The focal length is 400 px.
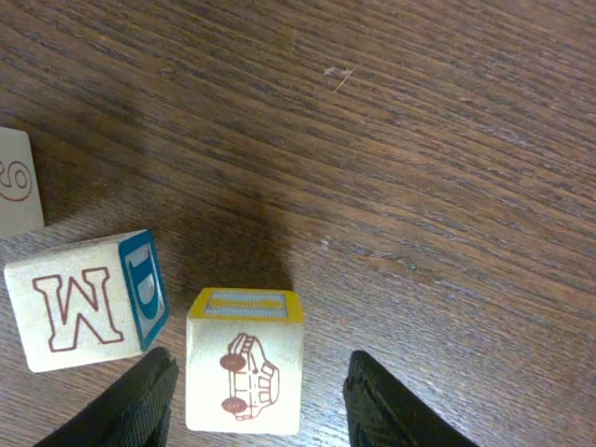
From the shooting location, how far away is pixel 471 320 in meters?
0.14

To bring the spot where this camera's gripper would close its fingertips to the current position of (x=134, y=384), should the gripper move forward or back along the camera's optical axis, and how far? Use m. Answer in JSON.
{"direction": "back", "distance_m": 0.023}

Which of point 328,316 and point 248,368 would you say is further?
point 328,316

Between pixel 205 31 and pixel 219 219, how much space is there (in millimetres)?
57

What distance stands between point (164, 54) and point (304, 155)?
53 mm

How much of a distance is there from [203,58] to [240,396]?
0.317 ft

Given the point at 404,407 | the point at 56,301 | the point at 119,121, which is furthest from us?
the point at 119,121

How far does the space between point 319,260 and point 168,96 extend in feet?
0.23

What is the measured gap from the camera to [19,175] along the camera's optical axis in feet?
0.35

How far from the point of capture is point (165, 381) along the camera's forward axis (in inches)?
3.42

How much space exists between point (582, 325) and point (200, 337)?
0.402ft

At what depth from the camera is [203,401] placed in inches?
3.89

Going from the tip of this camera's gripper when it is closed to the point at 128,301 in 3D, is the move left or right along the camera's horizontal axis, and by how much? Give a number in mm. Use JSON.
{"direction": "left", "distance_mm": 32}

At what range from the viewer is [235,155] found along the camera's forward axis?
0.12m

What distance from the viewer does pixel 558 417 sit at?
0.14 metres

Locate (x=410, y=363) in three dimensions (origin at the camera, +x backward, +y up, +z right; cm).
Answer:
(-13.6, -4.6, 3.6)

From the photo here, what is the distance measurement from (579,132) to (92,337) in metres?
0.15

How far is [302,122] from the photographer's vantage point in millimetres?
124

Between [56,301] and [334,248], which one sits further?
[334,248]

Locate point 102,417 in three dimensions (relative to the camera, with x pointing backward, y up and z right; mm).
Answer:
(-59, -30, -30)

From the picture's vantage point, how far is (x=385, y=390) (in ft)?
0.24

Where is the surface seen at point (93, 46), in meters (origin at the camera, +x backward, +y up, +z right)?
(-0.117, 0.054, -0.062)

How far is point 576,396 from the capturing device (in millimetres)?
141

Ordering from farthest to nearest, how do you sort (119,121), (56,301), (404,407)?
(119,121) → (56,301) → (404,407)

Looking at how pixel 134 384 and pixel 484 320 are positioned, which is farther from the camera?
pixel 484 320

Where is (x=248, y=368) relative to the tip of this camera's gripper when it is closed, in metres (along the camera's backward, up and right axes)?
(-0.004, -0.001, -0.002)

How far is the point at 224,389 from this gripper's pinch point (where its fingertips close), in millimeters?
12
